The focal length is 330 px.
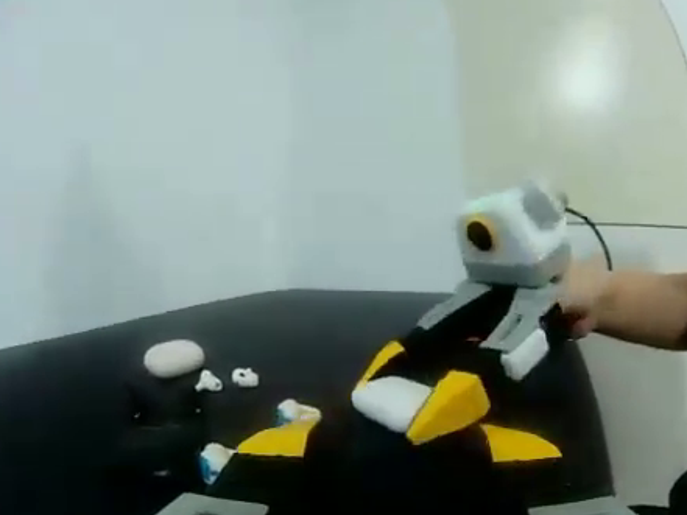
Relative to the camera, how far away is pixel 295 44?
87.8cm

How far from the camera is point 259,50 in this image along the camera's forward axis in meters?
0.781

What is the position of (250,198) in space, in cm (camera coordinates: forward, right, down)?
(82.2, -24.4, -15.2)

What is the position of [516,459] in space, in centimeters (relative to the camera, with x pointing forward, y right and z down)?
(6.8, 4.5, 5.5)

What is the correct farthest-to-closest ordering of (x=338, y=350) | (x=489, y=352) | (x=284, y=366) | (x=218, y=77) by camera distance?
(x=218, y=77) > (x=338, y=350) > (x=284, y=366) > (x=489, y=352)

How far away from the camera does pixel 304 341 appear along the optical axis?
1.253 feet

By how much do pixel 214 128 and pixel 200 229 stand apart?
0.790 ft

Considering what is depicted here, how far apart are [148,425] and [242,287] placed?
652 millimetres

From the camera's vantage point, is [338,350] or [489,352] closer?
[489,352]

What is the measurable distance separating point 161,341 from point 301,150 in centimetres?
64.5

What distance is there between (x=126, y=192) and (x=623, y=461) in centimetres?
124.5

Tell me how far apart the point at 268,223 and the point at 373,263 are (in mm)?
309

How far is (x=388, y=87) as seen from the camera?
739mm

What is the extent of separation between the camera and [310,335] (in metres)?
0.410

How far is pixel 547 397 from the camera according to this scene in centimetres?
18.9

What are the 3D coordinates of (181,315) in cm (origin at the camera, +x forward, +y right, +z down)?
(57.9, -31.8, 10.4)

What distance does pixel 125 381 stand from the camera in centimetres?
24.5

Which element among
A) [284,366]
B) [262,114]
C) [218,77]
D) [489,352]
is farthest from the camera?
[262,114]

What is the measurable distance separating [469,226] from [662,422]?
0.760 m

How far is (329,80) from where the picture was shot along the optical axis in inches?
32.36

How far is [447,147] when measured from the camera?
26.69 inches

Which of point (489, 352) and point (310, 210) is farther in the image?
point (310, 210)

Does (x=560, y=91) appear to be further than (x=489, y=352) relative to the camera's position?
Yes
